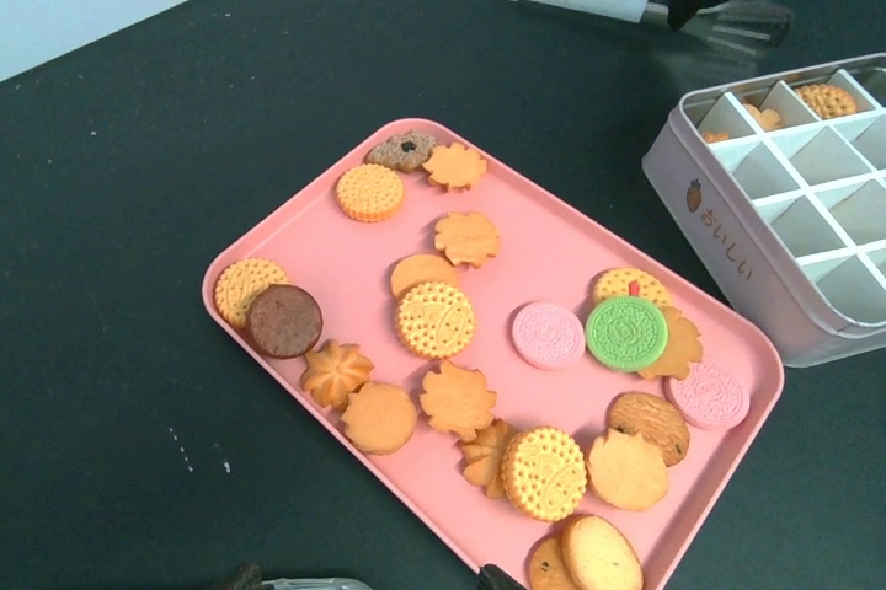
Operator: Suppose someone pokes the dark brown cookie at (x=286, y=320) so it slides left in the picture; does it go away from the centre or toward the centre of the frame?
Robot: away from the centre
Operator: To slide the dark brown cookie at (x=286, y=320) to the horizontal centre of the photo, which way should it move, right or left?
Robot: right
